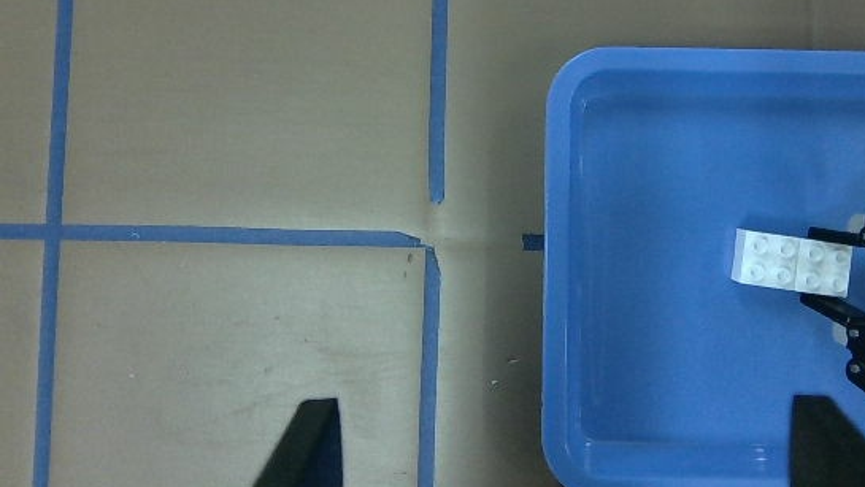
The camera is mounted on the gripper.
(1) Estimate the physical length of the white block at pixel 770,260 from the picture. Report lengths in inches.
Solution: 2.7 in.
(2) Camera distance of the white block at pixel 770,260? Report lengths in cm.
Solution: 44.4 cm.
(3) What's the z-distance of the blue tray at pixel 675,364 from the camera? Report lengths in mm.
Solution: 459 mm.
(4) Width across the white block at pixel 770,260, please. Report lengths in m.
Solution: 0.031 m.
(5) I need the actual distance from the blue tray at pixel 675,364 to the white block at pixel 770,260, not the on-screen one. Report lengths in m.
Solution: 0.087 m.
